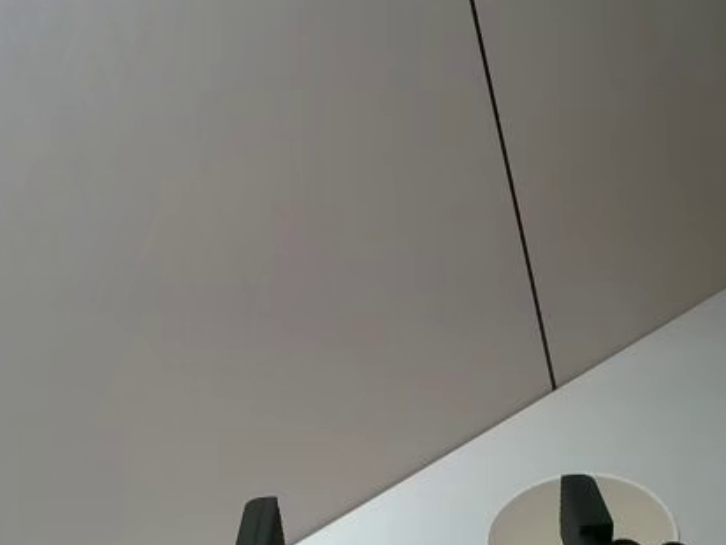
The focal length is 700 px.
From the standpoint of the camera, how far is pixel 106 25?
41.5cm

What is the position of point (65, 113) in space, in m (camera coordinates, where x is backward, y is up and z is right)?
(-0.414, 0.094, -0.175)

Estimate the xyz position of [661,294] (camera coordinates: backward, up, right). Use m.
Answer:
(-0.668, -0.022, 0.294)

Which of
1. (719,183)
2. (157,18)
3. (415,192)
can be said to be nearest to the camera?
(157,18)

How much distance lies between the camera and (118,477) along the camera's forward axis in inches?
18.49

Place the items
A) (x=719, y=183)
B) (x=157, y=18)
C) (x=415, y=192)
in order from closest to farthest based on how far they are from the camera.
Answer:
(x=157, y=18)
(x=415, y=192)
(x=719, y=183)

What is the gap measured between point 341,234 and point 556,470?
0.244 m

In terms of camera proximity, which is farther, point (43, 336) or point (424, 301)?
point (424, 301)

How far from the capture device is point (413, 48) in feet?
1.648

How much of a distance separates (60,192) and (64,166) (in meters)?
0.016

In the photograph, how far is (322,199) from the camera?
1.623 feet

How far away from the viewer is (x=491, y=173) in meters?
0.552

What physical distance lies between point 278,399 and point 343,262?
111mm

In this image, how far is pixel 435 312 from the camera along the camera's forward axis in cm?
55.5

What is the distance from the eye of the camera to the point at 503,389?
1.967 feet

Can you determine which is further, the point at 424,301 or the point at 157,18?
the point at 424,301

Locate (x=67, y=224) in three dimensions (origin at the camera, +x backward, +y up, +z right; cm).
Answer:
(-42.7, 2.9, -17.9)

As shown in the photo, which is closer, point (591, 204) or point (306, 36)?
point (306, 36)

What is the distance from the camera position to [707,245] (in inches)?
26.97

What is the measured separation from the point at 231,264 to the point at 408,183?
0.479 ft

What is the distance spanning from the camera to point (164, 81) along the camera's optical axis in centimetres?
43.5

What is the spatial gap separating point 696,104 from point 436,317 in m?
0.332

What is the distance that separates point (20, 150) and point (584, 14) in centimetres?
43.5
